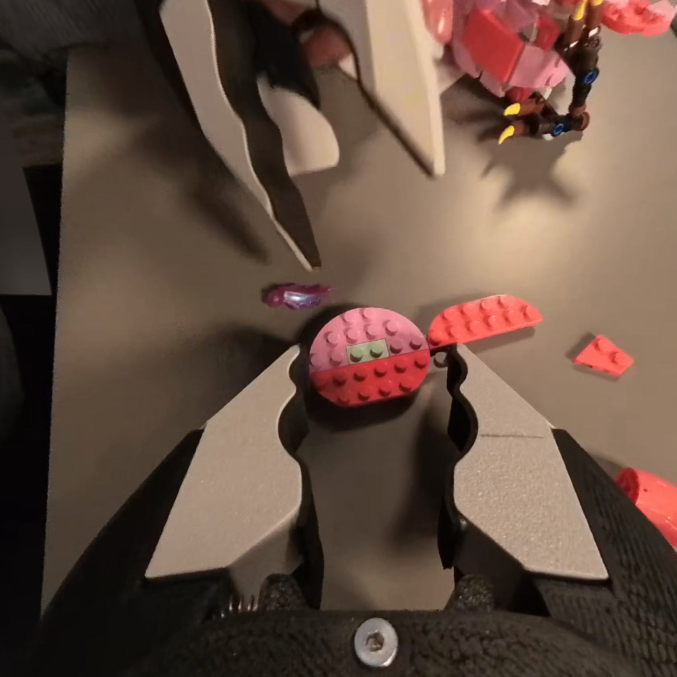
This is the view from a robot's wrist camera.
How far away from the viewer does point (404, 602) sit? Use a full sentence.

The estimated depth of point (404, 602) from the camera is 11.8 centimeters.

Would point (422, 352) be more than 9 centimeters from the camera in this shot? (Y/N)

Y

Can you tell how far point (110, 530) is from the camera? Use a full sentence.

The distance from the camera to point (110, 530) is 7.0 centimeters.

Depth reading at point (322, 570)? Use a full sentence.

The z-distance from the camera to point (322, 570) is 12.6 centimeters.

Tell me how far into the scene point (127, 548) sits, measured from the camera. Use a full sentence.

The camera is separated from point (127, 548) by 6.7 centimeters.

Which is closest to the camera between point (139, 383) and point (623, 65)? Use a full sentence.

Comparing point (139, 383) with point (623, 65), the nearer to the camera is point (139, 383).

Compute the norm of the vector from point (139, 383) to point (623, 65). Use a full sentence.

In the real scene, point (139, 383) and point (623, 65) are separated by 28.9 centimeters, point to point.

